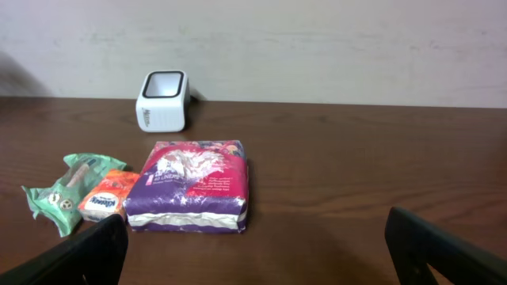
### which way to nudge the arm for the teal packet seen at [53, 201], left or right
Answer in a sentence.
Horizontally, the teal packet seen at [53, 201] is offset from the gripper to the left.

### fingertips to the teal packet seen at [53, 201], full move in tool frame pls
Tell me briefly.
Move 22.4 cm left, 11.0 cm down and 16.0 cm forward.

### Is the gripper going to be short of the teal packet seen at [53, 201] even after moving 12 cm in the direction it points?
yes

